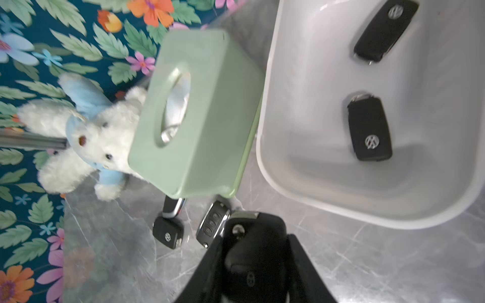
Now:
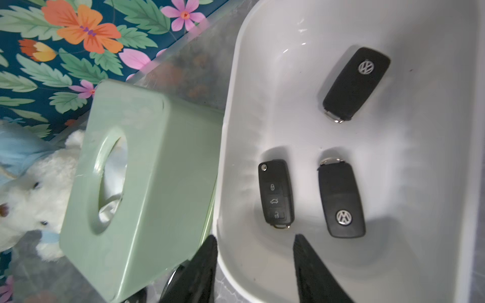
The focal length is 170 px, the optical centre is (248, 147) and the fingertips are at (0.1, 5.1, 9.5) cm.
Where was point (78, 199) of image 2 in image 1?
[147, 119]
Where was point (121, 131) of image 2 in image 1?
[186, 65]
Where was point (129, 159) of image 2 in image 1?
[192, 86]
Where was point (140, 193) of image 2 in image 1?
[201, 110]
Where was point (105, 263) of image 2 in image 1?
[168, 167]
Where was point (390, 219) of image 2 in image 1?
[414, 145]
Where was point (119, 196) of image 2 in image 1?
[177, 124]
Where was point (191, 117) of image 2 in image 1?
[241, 56]
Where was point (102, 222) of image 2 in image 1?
[163, 141]
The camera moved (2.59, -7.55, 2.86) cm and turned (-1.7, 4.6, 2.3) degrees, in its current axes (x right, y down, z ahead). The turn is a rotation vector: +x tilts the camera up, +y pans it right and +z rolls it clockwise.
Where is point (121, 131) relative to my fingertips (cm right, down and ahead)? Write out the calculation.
Same point in image 1: (186, 65)
Lens distortion: small, but non-square pixels can throw off triangulation
Depth by eye ≈ 15.3 cm
Right of the camera = (x - centre x) · depth / focal length = (121 - 248) · 15.3 / 170 = -11.4 cm
Down from the camera = (y - centre y) · depth / focal length = (131 - 147) · 15.3 / 170 = -1.4 cm
From the fingertips = (right, down, depth) - fingertips = (-11.4, -1.4, 15.3) - (0.1, 5.1, 9.5) = (-11.5, -6.5, 5.8) cm
Would the fingertips close on that exact spot? no
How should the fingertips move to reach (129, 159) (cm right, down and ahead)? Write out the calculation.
Same point in image 1: (192, 86)
Lens distortion: small
With the camera's turn undone = (192, 86) rotated by (1.7, -4.6, -2.3) degrees = (173, 81)
Shift in y = 81 - 159 = -78 px
Pixels from centre = 81 - 147 = -66 px
Depth = (focal length · move down - pixels from centre · move ahead) / shift = (170 · (-7.55) - (-66) · 2.86) / (-78) = (-1283.5 - (-188.76)) / (-78) = -1094.74 / (-78) = 14.0 cm
Right of the camera = (x - centre x) · depth / focal length = (129 - 248) · 14.0 / 170 = -9.8 cm
Down from the camera = (y - centre y) · depth / focal length = (159 - 147) · 14.0 / 170 = 1.0 cm
From the fingertips = (right, down, depth) - fingertips = (-9.8, 1.0, 14.0) - (0.1, 5.1, 9.5) = (-9.9, -4.1, 4.5) cm
Would the fingertips close on that exact spot? no
